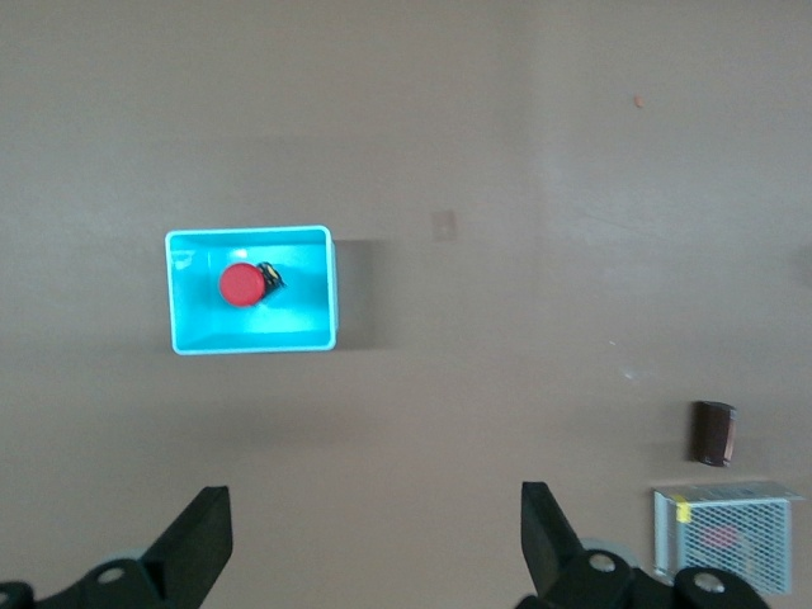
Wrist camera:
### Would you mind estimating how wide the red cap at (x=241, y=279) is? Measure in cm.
About 3.9 cm, judging by the image.

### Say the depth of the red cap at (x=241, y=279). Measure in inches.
I'd estimate 16.6 in.

